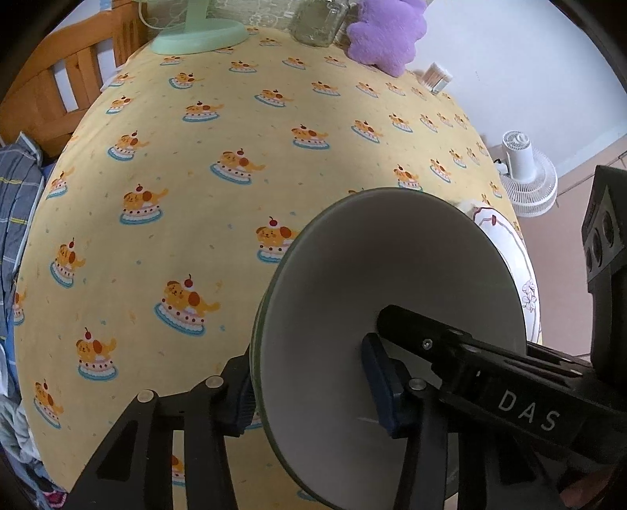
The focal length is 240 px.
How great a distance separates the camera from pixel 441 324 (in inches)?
3.75

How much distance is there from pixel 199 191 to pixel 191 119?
0.092 metres

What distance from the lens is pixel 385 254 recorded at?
4.40 inches

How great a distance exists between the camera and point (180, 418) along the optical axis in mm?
60

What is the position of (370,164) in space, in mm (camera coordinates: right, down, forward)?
(57, -114, 227)

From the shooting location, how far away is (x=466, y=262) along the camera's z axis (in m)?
0.104

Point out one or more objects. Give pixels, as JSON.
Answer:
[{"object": "white floor fan", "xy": [526, 172]}, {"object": "purple plush", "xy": [386, 33]}, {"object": "glass jar", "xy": [319, 21]}]

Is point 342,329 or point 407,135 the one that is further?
point 407,135

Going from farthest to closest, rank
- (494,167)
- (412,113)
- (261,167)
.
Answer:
(494,167) > (412,113) > (261,167)

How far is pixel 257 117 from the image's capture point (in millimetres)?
199

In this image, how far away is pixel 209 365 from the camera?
0.134 meters

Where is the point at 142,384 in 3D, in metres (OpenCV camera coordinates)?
(-0.113, 0.072, 0.114)

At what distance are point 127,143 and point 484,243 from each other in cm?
28.2

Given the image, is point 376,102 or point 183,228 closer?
point 183,228

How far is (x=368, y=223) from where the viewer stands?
0.093 metres

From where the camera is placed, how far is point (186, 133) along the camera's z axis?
0.555ft

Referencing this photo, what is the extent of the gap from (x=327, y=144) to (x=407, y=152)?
0.371 ft

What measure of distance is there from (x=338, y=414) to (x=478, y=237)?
0.105 meters
